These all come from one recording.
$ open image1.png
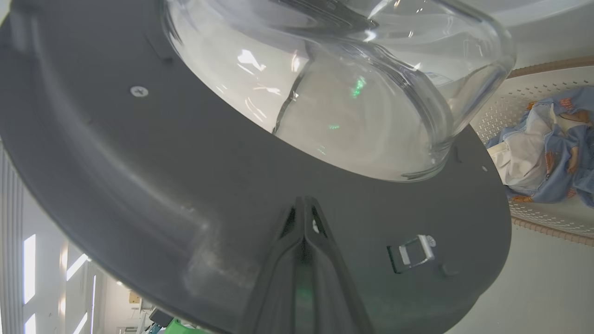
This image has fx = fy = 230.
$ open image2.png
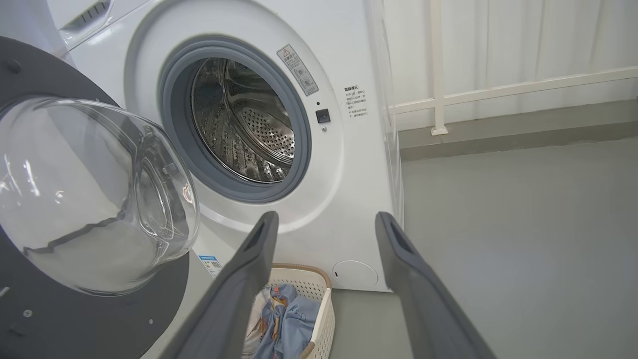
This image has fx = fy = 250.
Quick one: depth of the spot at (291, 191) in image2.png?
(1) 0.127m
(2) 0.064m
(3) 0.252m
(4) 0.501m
(4)
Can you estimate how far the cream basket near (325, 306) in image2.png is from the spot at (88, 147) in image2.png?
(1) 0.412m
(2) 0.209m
(1)
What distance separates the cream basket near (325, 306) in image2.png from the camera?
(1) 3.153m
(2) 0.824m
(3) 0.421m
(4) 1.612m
(3)
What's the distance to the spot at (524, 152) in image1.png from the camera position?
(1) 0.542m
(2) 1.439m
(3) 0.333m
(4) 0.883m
(3)
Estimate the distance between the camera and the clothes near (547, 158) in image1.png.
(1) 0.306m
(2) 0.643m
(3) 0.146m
(1)
